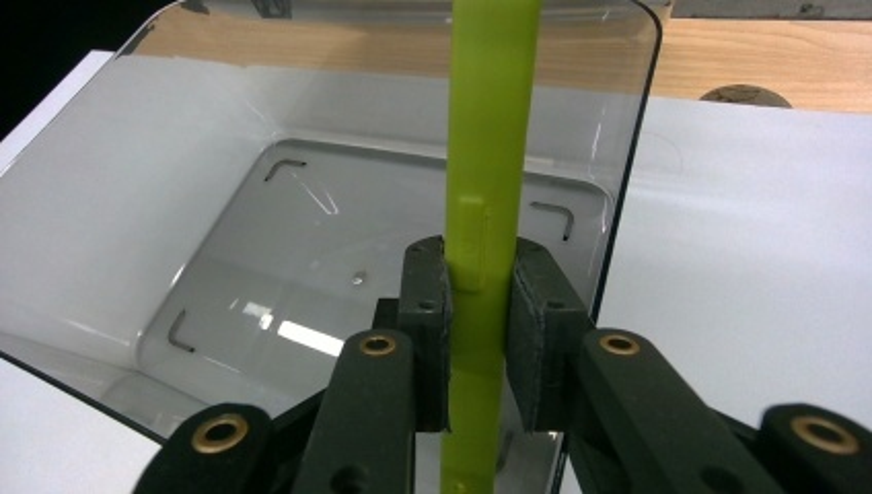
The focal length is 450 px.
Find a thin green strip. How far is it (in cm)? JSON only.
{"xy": [494, 33], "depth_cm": 7.3}
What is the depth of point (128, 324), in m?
0.236
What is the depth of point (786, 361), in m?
0.167
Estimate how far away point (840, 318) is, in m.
0.170
